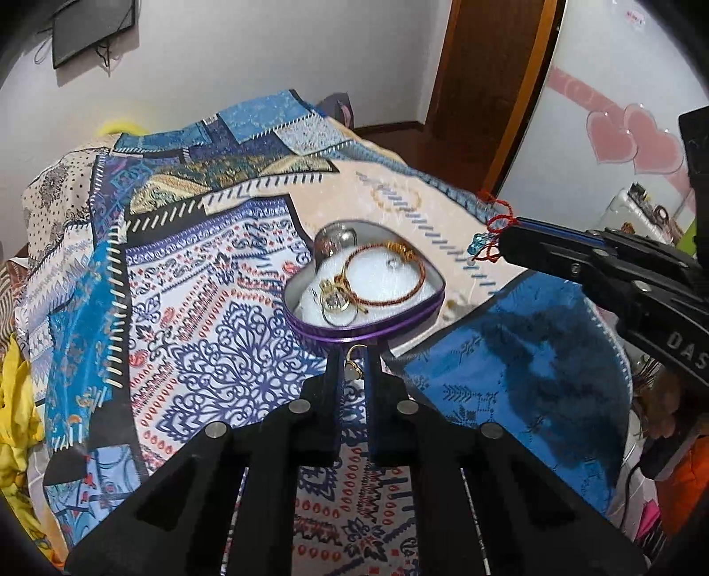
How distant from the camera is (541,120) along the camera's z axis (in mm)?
735

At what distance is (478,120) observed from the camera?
145.1 cm

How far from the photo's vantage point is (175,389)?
132 mm

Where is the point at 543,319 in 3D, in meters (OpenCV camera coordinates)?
(0.142, 0.026, 0.169)

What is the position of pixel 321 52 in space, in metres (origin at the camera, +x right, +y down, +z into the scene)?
(-0.183, -1.248, 1.049)

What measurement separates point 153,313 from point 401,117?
7.043ft

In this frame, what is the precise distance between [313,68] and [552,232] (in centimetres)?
156.3

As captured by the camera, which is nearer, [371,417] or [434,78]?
[371,417]

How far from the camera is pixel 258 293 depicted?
0.626 feet

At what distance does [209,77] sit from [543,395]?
4.819 feet

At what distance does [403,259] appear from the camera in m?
0.190

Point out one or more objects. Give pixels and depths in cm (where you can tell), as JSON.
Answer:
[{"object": "small gold ring", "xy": [353, 366]}, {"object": "open purple heart-shaped tin", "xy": [309, 329], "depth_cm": 14.7}]

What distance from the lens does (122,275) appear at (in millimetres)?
164

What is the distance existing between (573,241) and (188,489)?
0.153 m

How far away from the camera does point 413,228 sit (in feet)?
0.803

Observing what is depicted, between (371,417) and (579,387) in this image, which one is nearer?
(371,417)

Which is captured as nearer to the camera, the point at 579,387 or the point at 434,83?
the point at 579,387

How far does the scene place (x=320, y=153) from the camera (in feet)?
1.576
